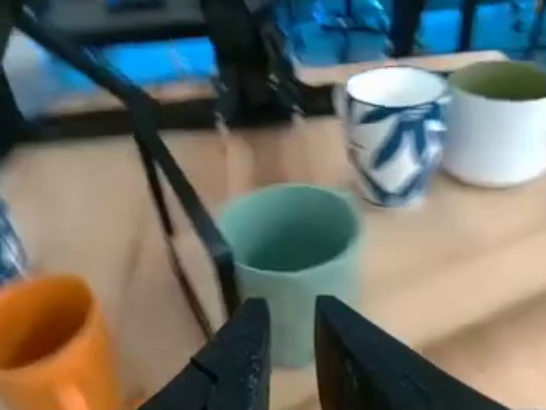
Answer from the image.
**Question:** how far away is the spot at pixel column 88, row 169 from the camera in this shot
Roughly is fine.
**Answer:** 677 mm

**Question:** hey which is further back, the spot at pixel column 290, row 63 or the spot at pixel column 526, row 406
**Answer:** the spot at pixel column 290, row 63

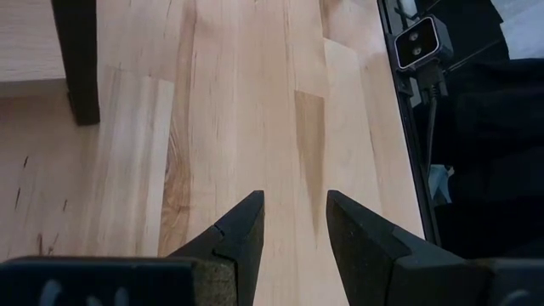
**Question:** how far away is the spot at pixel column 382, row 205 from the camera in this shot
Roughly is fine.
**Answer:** 238 mm

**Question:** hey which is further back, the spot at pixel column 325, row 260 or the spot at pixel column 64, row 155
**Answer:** the spot at pixel column 325, row 260

